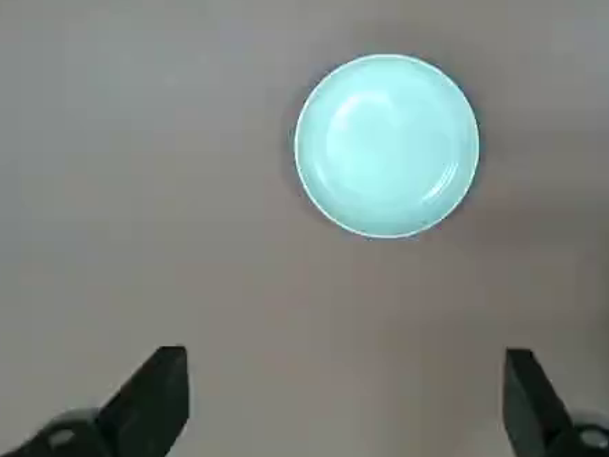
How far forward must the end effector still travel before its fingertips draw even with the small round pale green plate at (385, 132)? 44.4 centimetres.
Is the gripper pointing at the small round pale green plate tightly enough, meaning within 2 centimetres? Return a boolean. False
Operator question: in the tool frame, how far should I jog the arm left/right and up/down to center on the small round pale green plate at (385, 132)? Right 0.9 centimetres, up 5.0 centimetres.
